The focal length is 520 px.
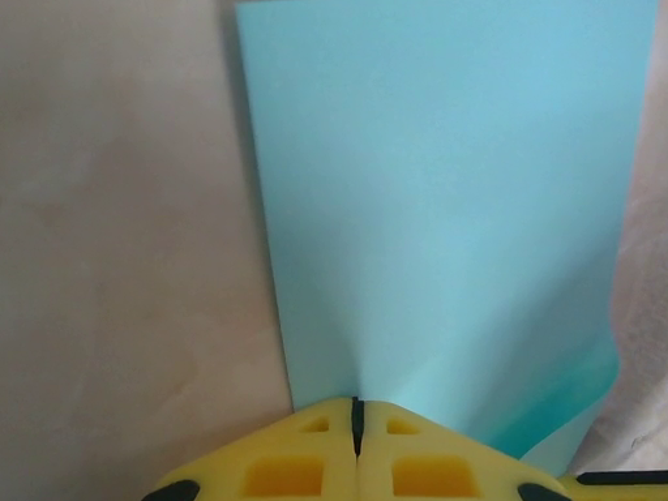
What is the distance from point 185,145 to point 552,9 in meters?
0.07

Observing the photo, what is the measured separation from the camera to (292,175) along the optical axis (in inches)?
2.82

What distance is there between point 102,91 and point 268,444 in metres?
0.05

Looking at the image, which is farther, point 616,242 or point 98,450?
point 616,242

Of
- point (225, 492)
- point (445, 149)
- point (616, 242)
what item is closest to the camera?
point (225, 492)

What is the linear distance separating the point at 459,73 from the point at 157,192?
0.165 ft

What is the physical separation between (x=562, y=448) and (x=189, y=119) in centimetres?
14.7

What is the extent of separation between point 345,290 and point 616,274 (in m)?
0.09

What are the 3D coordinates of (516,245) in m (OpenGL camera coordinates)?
(0.038, 0.001, -0.105)

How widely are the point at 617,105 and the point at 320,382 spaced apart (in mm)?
86

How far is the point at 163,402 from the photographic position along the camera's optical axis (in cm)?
7.3

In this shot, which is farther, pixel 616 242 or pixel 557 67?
pixel 616 242

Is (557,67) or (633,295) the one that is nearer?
(557,67)

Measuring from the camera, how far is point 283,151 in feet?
0.23

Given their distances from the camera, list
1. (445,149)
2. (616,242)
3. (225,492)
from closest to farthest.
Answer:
(225,492) → (445,149) → (616,242)

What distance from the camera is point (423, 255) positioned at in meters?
0.09

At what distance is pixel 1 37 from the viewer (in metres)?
0.05

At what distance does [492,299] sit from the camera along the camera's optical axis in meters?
0.11

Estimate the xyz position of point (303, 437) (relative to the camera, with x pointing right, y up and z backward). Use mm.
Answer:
(-4, -28, -76)

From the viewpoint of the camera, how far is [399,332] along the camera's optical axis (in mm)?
95

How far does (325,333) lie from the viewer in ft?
0.28

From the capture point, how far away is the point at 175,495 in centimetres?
6.2

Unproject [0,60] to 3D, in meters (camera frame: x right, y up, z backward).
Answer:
(-0.032, 0.018, -0.050)
